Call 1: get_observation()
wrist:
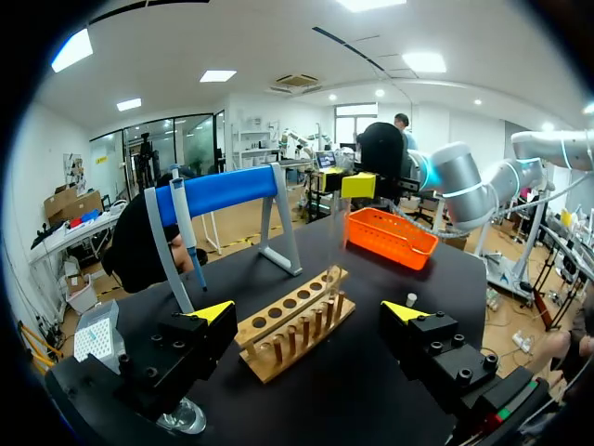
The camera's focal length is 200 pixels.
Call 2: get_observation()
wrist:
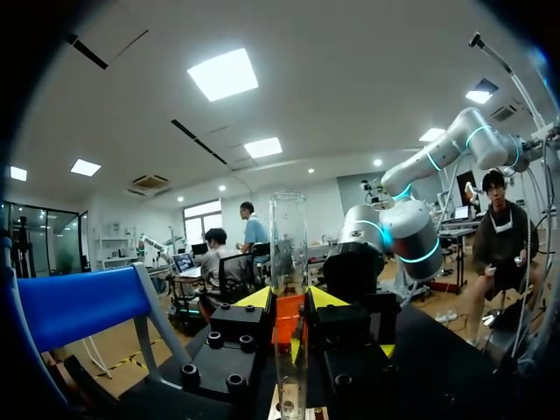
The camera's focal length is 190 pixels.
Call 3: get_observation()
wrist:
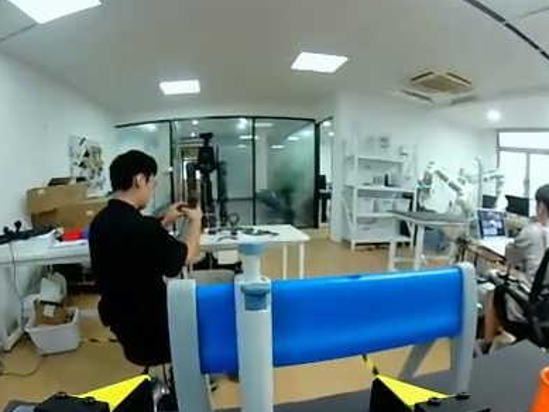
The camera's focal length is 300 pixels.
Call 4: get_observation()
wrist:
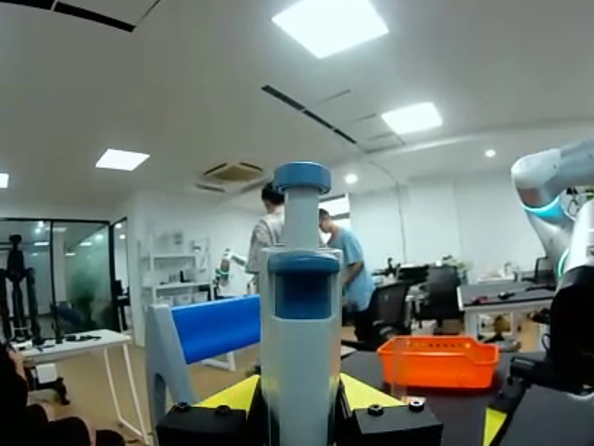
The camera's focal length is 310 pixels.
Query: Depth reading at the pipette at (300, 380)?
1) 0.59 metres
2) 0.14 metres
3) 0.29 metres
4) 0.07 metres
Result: 4
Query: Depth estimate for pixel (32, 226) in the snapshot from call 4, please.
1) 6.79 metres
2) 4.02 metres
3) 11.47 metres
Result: 2
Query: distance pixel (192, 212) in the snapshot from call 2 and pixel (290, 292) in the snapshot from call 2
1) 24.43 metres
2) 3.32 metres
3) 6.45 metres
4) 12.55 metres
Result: 3
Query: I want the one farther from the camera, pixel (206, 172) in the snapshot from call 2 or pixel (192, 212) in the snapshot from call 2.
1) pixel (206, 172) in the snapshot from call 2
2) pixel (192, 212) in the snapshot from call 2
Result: 2
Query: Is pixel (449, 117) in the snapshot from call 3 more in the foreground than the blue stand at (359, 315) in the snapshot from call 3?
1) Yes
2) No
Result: 2
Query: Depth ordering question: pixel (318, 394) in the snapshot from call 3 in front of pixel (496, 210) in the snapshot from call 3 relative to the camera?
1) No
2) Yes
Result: 2
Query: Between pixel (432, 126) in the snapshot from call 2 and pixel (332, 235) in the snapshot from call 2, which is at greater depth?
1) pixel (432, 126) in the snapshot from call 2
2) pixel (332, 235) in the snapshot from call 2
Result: 2
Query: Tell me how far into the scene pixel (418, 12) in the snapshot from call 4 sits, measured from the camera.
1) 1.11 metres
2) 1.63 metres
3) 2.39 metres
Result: 2
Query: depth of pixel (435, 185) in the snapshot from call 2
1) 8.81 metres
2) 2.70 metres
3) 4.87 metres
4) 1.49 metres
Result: 3
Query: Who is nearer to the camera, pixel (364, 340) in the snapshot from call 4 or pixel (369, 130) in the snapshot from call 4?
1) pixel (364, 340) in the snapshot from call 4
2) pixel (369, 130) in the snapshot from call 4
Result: 1
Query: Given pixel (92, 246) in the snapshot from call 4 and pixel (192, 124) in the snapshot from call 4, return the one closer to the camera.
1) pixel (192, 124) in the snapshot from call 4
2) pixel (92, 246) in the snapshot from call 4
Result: 1
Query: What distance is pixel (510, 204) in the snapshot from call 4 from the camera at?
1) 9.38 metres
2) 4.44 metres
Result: 2
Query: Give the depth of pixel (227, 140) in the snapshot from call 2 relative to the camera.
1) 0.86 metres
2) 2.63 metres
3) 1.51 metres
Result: 2
